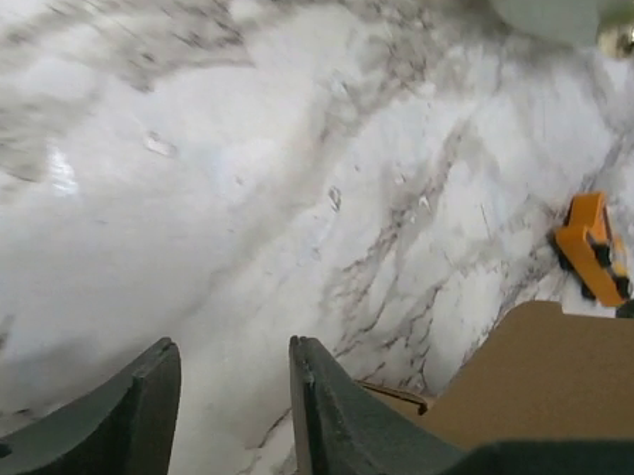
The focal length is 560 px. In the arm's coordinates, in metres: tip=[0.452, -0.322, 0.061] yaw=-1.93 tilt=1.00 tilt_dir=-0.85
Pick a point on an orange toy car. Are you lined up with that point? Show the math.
Orange toy car: at (590, 250)
Where the gripper would land, going straight down: (160, 332)
Gap right in the picture ≈ 0.269 m
Gap up in the picture ≈ 0.028 m
Picture right, in the arm's axes = (cos(yaw), sin(yaw)) = (cos(-1.93), sin(-1.93)) = (-0.352, -0.936)
Picture up, in the arm's axes = (-sin(yaw), cos(yaw)) = (0.936, -0.352)
Move = gap right × picture right + gap up × picture up = 0.269 × (-0.352, -0.936) + 0.028 × (0.936, -0.352) = (-0.068, -0.262) m
Target = tip + move = (0.452, -0.322) + (-0.068, -0.262) = (0.384, -0.584) m
Length of the move = √((-0.068)² + (-0.262)²) = 0.271 m
Lined up (within 0.02 m)? 0.271 ≥ 0.02, so no
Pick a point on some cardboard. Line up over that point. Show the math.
Cardboard: at (554, 375)
Where the gripper would land, going straight down: (160, 332)
Gap right in the picture ≈ 0.074 m
Gap up in the picture ≈ -0.009 m
Picture right, in the arm's axes = (cos(yaw), sin(yaw)) = (cos(-1.93), sin(-1.93)) = (-0.352, -0.936)
Picture up, in the arm's axes = (-sin(yaw), cos(yaw)) = (0.936, -0.352)
Move = gap right × picture right + gap up × picture up = 0.074 × (-0.352, -0.936) + (-0.009) × (0.936, -0.352) = (-0.034, -0.066) m
Target = tip + move = (0.452, -0.322) + (-0.034, -0.066) = (0.418, -0.388) m
Length of the move = √((-0.034)² + (-0.066)²) = 0.074 m
Lined up before moving (within 0.02 m)? 0.074 ≥ 0.02, so no
